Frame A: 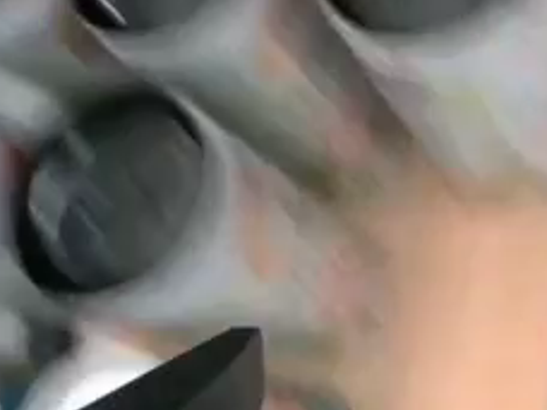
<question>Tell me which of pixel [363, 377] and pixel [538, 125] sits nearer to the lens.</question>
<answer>Pixel [538, 125] is the nearer one.</answer>
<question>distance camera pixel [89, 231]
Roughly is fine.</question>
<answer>I'd estimate 20 cm.</answer>
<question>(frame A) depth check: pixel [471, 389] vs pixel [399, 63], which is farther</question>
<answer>Pixel [471, 389] is deeper.</answer>
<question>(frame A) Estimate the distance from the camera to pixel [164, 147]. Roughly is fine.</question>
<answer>It's 20 cm away.</answer>
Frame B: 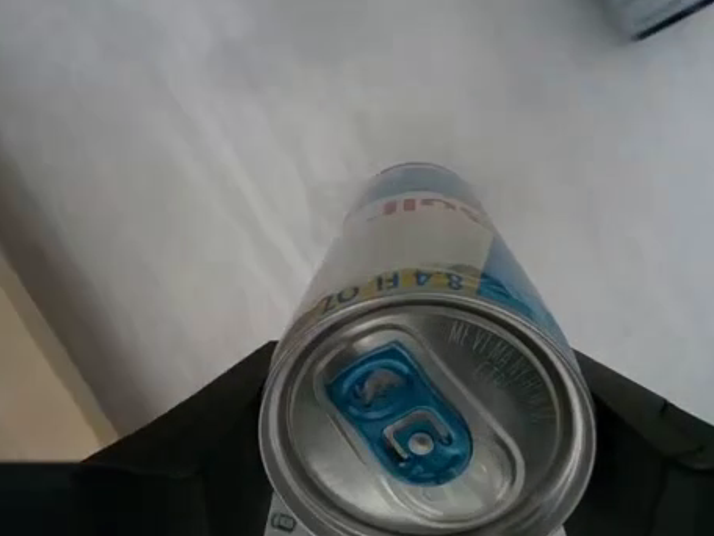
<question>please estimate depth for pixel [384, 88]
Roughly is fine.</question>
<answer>About 22 cm.</answer>
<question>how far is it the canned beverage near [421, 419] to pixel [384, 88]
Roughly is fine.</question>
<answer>Just about 17 cm.</answer>
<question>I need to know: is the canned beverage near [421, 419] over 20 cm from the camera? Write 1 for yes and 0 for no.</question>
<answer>0</answer>
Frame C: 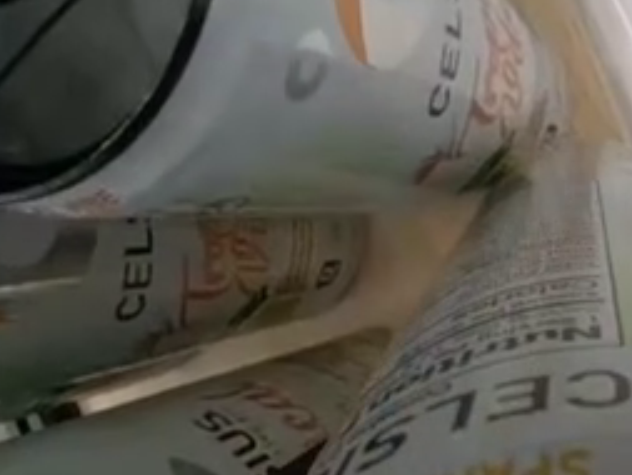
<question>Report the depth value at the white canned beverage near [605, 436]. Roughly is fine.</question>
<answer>Looks like 6 cm.</answer>
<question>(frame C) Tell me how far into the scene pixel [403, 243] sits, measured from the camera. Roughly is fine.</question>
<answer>I'd say 24 cm.</answer>
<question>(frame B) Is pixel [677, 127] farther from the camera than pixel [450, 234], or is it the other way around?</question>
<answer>It's pixel [677, 127].</answer>
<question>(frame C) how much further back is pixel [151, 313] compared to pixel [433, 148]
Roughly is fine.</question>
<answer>Something like 3 cm.</answer>
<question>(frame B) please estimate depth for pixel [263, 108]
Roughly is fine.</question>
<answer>I'd say 22 cm.</answer>
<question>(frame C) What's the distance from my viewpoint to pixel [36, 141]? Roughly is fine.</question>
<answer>It's roughly 9 cm from the lens.</answer>
